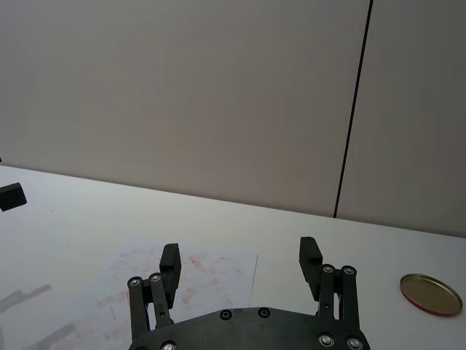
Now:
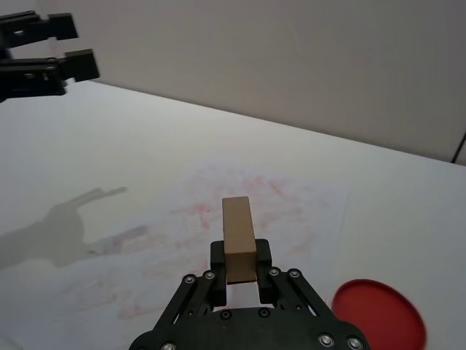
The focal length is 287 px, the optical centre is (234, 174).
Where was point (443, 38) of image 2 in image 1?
[308, 127]
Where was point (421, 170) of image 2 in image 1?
[311, 227]
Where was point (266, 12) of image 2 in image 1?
[175, 106]
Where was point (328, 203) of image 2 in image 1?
[239, 270]
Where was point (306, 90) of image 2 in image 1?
[215, 166]
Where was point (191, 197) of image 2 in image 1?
[117, 284]
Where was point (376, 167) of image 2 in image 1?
[277, 229]
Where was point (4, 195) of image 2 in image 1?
out of view
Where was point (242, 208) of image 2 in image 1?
hidden
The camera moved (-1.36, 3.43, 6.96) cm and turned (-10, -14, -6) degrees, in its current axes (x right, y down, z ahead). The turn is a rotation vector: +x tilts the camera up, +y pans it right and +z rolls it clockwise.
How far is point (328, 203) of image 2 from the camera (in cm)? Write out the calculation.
In image 1: (239, 270)
Lens distortion: small
With the camera's turn undone = (239, 270) rotated by (10, 14, 6) degrees = (302, 222)
Shift in x = 302 - 328 = -26 px
Pixels from centre = 302 - 234 = 68 px
Depth = (focal length * move right - pixels from centre * move ahead) / shift = (287 * (-1.36) - 68 * 6.96) / (-26) = (-390.32 - 473.28) / (-26) = -863.6 / (-26) = 33.2 cm
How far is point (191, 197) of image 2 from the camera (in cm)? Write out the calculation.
In image 1: (117, 284)
Lens distortion: small
With the camera's turn undone = (117, 284) rotated by (10, 14, 6) degrees = (189, 217)
Shift in y = 217 - 197 = 20 px
Pixels from centre = 217 - 174 = 43 px
Depth = (focal length * move down - pixels from centre * move ahead) / shift = (287 * 3.43 - 43 * 6.96) / 20 = (984.41 - 299.28) / 20 = 685.13 / 20 = 34.3 cm
